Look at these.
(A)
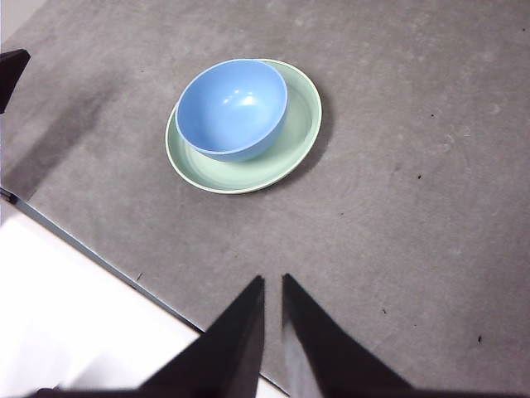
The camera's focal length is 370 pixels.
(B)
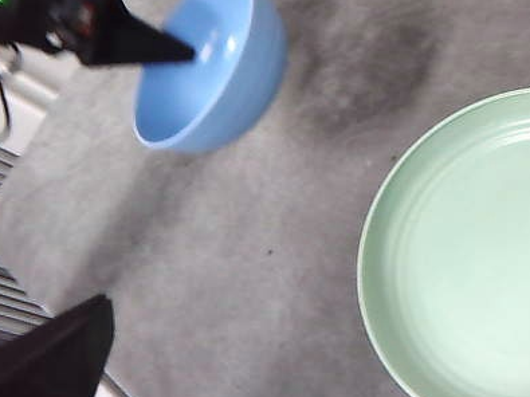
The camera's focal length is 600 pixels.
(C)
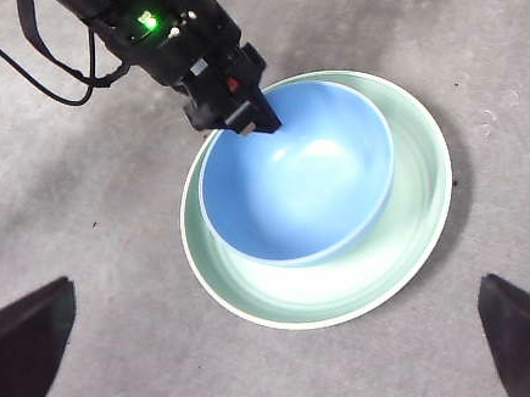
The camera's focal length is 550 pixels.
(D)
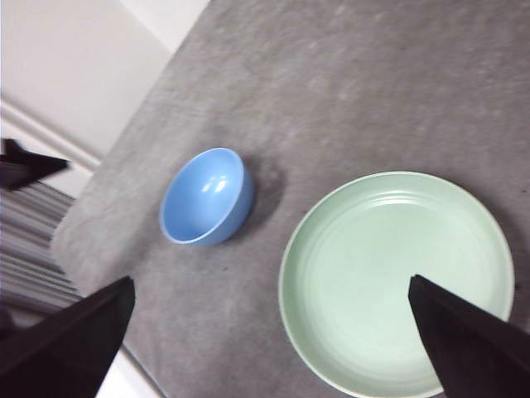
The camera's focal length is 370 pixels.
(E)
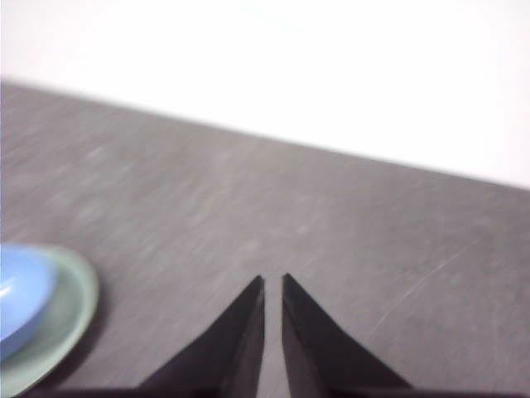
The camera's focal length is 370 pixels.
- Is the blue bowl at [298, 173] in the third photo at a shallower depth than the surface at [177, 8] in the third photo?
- nope
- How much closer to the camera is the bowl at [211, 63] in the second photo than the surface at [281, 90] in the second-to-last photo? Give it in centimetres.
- 9.9cm
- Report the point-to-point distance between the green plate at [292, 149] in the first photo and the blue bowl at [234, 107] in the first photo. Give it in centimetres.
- 9.7cm
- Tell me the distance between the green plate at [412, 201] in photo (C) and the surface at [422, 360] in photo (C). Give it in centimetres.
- 10.3cm
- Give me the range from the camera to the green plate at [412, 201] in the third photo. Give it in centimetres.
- 37.6cm
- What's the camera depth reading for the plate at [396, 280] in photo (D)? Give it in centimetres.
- 33.1cm
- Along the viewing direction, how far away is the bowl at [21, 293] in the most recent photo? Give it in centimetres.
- 40.3cm
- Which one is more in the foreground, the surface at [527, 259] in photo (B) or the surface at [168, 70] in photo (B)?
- the surface at [527, 259] in photo (B)
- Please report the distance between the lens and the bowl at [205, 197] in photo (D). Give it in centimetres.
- 52.7cm
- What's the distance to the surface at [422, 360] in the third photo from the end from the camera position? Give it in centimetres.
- 33.6cm
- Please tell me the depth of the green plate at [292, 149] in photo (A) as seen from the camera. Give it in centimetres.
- 44.7cm
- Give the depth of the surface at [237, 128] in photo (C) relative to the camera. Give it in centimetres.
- 36.8cm
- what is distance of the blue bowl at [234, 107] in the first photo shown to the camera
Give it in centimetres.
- 47.7cm
